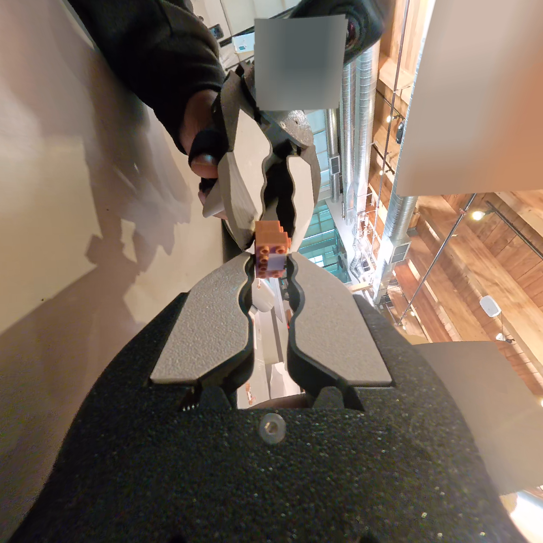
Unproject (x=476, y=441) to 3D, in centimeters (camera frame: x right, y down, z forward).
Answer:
(42.4, 35.2, 47.1)

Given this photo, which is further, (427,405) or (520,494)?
(520,494)

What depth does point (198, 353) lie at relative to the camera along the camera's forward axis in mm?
70

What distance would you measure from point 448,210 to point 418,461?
4.73m

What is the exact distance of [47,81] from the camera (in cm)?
13.8

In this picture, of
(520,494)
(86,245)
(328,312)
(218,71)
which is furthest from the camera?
(520,494)

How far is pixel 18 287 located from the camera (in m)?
0.10

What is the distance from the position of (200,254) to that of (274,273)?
0.557 feet

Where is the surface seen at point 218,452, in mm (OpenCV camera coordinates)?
(-11, 36, 46)

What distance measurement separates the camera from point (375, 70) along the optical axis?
3762mm

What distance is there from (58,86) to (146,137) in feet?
0.29

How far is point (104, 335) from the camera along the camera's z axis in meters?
0.13

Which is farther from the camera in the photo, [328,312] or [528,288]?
[528,288]

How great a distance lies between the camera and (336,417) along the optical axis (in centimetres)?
5.2

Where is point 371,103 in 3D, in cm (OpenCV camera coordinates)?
(180.2, -301.8, 409.6)

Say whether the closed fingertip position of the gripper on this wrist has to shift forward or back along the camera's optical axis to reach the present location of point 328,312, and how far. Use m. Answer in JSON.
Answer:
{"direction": "back", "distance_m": 0.058}

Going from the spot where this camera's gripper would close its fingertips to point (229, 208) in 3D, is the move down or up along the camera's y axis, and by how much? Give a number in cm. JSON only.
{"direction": "up", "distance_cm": 2.7}

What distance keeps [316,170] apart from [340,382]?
0.18m

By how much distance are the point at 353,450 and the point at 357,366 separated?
0.02 m

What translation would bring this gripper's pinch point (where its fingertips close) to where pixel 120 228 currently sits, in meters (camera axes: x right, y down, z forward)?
(-0.106, -0.021, 0.017)

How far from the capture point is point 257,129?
6.10 inches

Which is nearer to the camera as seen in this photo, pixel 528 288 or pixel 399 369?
pixel 399 369

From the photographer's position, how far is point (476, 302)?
3.77 meters

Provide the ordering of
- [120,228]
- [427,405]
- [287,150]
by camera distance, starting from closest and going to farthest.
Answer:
1. [427,405]
2. [120,228]
3. [287,150]

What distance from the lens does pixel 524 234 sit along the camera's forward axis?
265.6 cm

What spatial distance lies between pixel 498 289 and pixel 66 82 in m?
4.20

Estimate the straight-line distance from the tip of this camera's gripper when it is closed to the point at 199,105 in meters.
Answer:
0.15
